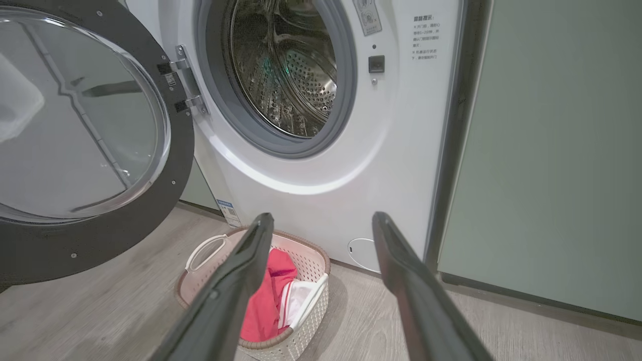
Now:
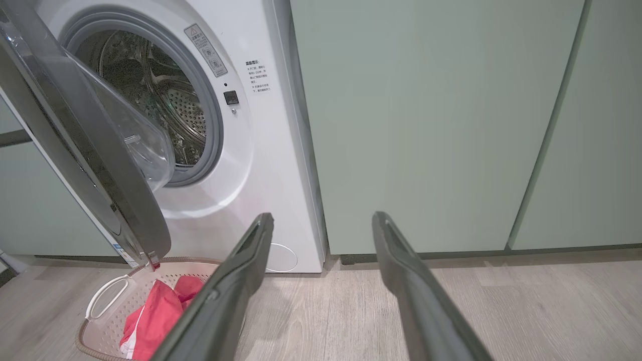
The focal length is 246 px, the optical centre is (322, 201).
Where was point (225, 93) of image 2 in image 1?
[371, 58]
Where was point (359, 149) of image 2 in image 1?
[536, 155]
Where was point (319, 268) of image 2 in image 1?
hidden
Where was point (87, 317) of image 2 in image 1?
[187, 268]
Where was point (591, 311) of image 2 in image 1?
out of view
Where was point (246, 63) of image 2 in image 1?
[414, 18]
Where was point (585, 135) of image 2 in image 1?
out of view
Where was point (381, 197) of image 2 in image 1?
[540, 224]
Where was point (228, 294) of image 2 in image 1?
on the gripper
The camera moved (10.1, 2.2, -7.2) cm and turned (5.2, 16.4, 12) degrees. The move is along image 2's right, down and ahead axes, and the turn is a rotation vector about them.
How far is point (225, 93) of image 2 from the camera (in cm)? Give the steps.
In image 1: (371, 58)
Lens distortion: small
Corrected for the turn = (371, 58) rotated by (-5.2, -16.4, -12) degrees = (273, 87)
Disparity in x = 273 − 225 = 48 px
Pixels from centre = 273 − 322 = -49 px
Depth = (focal length × move right − pixels from centre × move ahead) / disparity = (246 × 10.1 − (-49) × (-7.2)) / 48 = (2484.6 − 352.8) / 48 = 2131.8 / 48 = 44.4 cm
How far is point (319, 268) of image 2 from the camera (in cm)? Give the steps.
In image 1: hidden, so can't triangulate
Depth ≈ 67.3 cm
